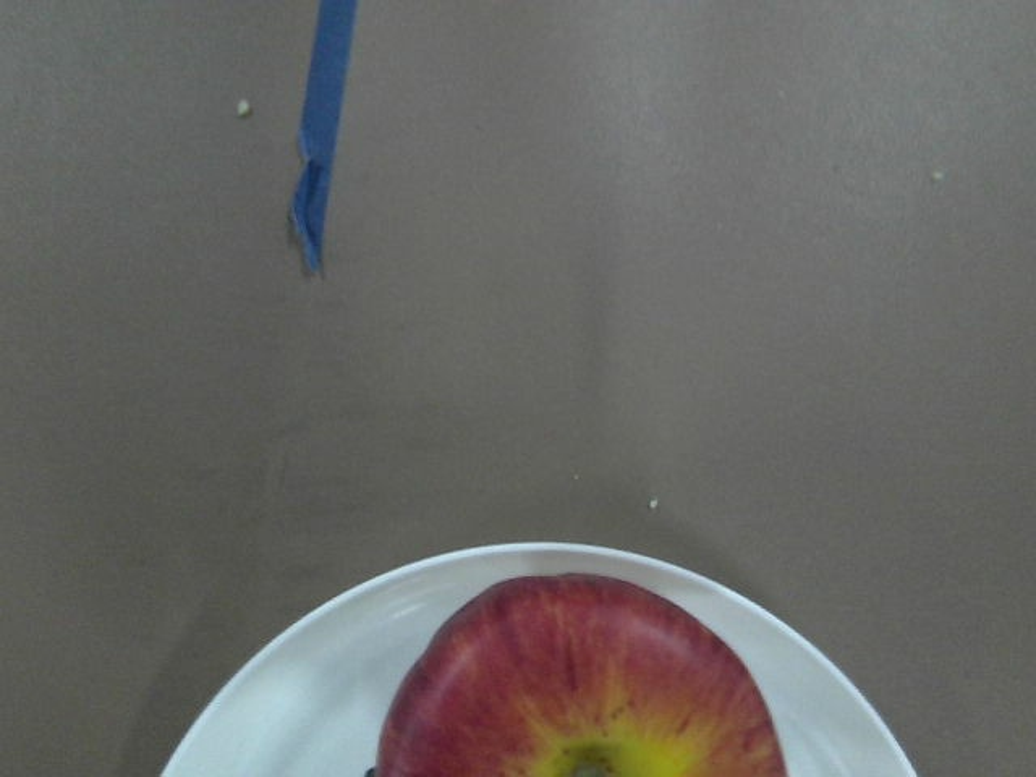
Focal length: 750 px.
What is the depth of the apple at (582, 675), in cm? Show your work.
Real size ≈ 6.8 cm
Edge pixels: (407, 675), (748, 675)
Apparent size = 748 − 407 = 341 px
Depth = focal length × real size ÷ apparent size = 750 × 6.8 ÷ 341 = 15.0 cm
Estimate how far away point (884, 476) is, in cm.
19.1
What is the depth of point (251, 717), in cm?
16.6
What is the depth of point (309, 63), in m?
0.198
